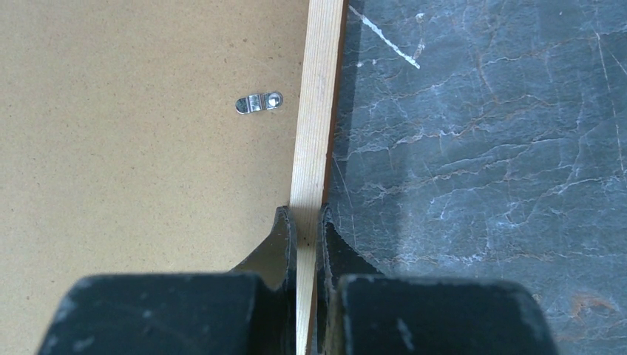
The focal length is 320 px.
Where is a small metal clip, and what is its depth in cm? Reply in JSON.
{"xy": [257, 101], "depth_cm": 15.6}
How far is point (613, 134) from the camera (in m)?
0.139
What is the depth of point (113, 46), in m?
0.165
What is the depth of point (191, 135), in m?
0.162
